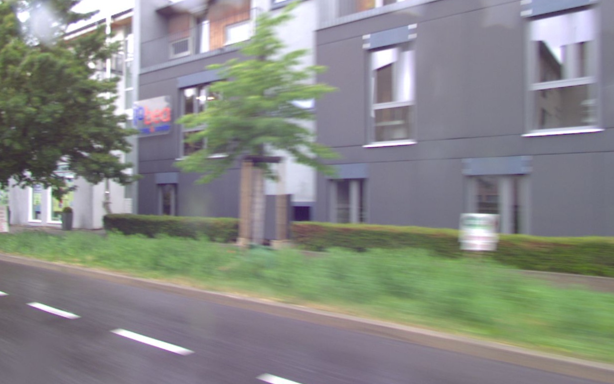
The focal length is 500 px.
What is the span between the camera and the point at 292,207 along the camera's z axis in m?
14.7

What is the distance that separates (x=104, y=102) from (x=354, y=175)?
708cm

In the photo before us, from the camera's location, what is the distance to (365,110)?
548 inches

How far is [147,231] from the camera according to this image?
16.9 meters

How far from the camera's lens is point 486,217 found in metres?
6.41

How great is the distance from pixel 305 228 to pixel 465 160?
4.32 m

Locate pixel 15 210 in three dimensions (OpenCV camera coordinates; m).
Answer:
(-15.26, 0.93, 24.50)

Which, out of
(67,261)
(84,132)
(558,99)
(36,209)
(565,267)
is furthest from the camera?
(36,209)

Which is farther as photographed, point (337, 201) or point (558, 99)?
point (558, 99)

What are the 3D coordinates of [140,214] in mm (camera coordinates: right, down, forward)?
(-6601, 875, 19114)

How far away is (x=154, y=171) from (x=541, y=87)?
13194 millimetres

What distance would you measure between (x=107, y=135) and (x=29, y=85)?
241cm

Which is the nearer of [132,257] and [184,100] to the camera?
[132,257]

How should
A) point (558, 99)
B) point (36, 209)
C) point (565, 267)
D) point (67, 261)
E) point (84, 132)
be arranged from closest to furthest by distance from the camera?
point (67, 261) → point (565, 267) → point (84, 132) → point (558, 99) → point (36, 209)

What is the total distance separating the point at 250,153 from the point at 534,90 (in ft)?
22.5

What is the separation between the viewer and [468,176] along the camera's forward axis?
492 inches

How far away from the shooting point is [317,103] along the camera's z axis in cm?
838

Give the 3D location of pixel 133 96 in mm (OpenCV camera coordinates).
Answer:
(-8165, -4402, 22613)

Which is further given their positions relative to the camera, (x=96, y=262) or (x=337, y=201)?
(x=337, y=201)

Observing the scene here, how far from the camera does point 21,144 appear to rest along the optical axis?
39.0 feet

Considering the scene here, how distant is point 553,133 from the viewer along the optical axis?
1151 centimetres

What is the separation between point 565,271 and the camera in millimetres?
10310

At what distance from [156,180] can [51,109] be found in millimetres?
7164
